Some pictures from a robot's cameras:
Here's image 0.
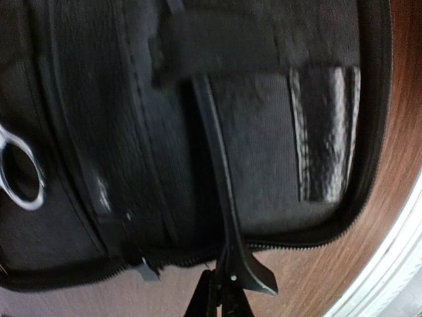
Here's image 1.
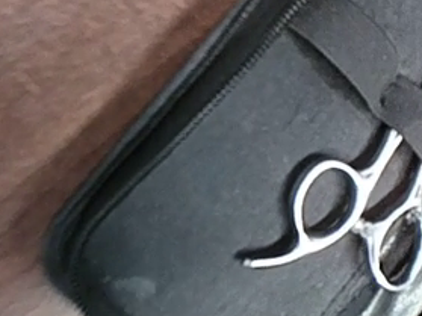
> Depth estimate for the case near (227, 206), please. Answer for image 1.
That's 14.5 cm.
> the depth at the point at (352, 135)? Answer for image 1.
The camera is 15.5 cm from the point at (352, 135).
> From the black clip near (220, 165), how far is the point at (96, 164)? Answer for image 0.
Somewhere around 4.2 cm.
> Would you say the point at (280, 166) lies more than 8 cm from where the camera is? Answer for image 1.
yep
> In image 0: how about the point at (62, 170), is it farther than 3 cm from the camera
yep
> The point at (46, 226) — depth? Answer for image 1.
Maybe 14.4 cm.
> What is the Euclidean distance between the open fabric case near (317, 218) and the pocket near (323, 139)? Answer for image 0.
roughly 3.8 cm
